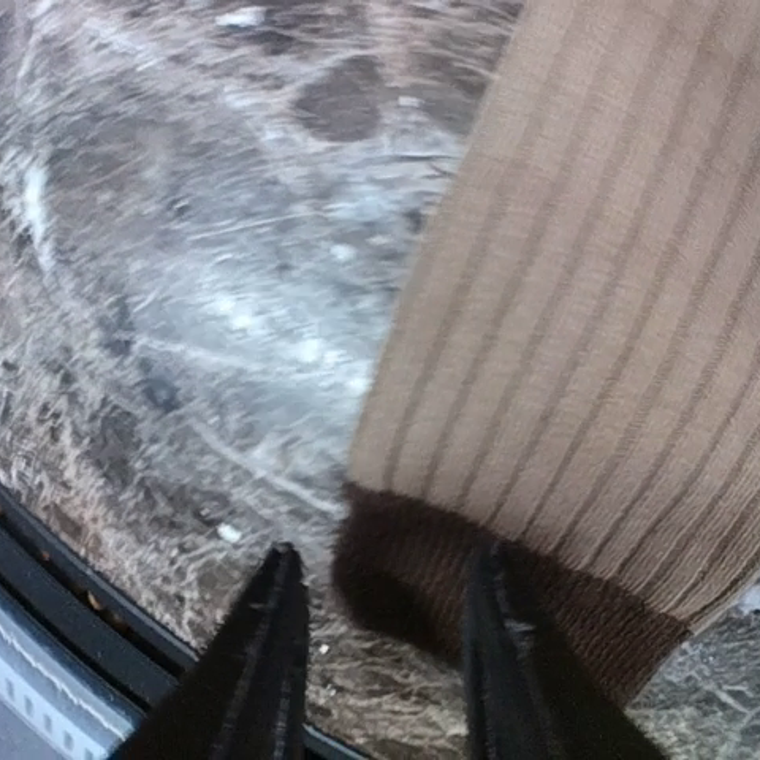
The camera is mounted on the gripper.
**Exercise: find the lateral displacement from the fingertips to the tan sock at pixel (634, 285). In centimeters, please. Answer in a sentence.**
For the fingers to line up with the tan sock at pixel (634, 285), the hand should shift 3.8 cm to the right.

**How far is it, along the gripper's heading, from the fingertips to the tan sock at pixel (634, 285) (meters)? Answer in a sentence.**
The approach depth from the fingertips to the tan sock at pixel (634, 285) is about 0.025 m.

